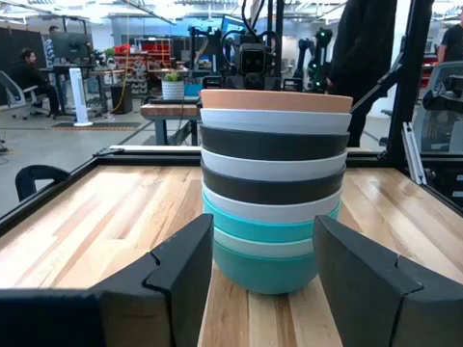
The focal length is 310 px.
Would moving the gripper 6.6 centimeters in its pointing direction leave it still before the white bowl at <280, 121>? (Y/N)
Y

vertical offset of the white bowl at <280, 121> from the tool axis in the gripper's own frame?
1.3 centimeters up

For the white bowl at <280, 121>, what's the left/right correction for the gripper?
2.0 centimeters right

